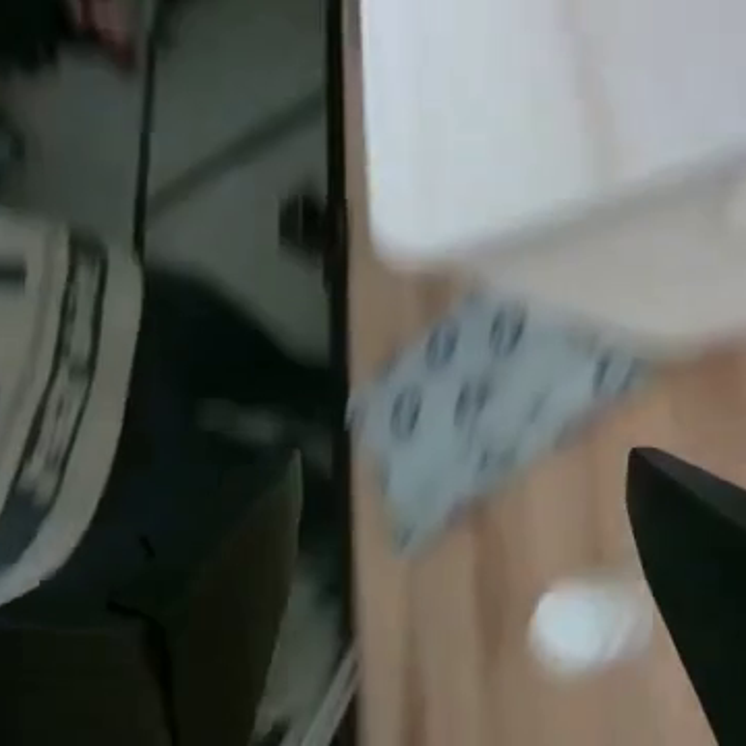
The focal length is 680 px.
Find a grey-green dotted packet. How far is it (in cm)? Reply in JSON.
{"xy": [481, 405], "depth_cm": 43.3}
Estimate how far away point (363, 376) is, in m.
0.505
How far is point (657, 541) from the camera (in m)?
0.097
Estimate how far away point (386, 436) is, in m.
0.475
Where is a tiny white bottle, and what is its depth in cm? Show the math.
Location: (589, 618)
Edge pixels: (578, 576), (602, 668)
Size in pixels = √((602 − 578)² + (668 − 576)²) = 95 px
Physical size ≈ 4.9 cm
Depth = focal length × physical size ÷ size in pixels = 680 × 4.9 ÷ 95 = 35.1 cm
